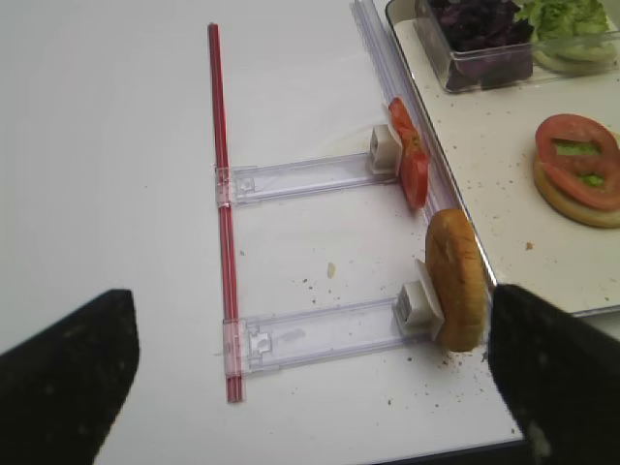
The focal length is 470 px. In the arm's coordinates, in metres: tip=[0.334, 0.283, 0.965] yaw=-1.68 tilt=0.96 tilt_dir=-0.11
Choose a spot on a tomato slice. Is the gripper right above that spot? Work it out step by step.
Tomato slice: at (565, 170)
Where the gripper would land: (310, 441)
Error right in the picture ≈ 0.201 m
Error up in the picture ≈ 0.187 m
Picture right, in the arm's axes = (cos(yaw), sin(yaw)) = (cos(-1.68), sin(-1.68)) = (-0.109, -0.994)
Picture up, in the arm's axes = (-sin(yaw), cos(yaw)) = (0.994, -0.109)
Move = error right × picture right + error up × picture up = 0.201 × (-0.109, -0.994) + 0.187 × (0.994, -0.109) = (0.164, -0.220) m
New position = tip + move = (0.334, 0.283) + (0.164, -0.220) = (0.498, 0.063) m
Distance to move = √(0.164² + (-0.220)²) = 0.274 m
Lined up (within 0.02 m)? 0.274 ≥ 0.02, so no
